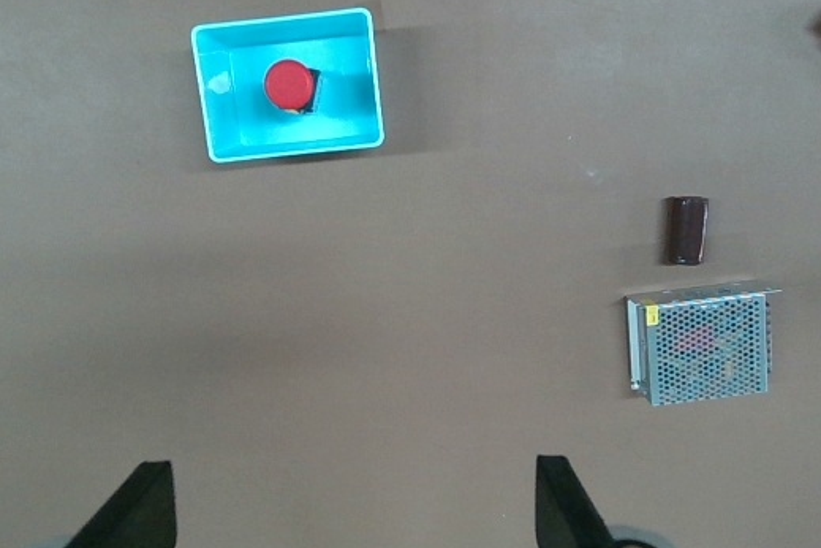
> Left of the end effector or right of it, where's the red button at (288, 84)? Format: JSON
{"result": "left"}
> Would you say the end effector should go up or down, in its camera view, to point directly at the red button at (288, 84)? Format: JSON
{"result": "up"}
> From this vantage point, how far off is the red button at (288, 84) (inches)? Roughly is fine. Format: JSON
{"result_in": 19}
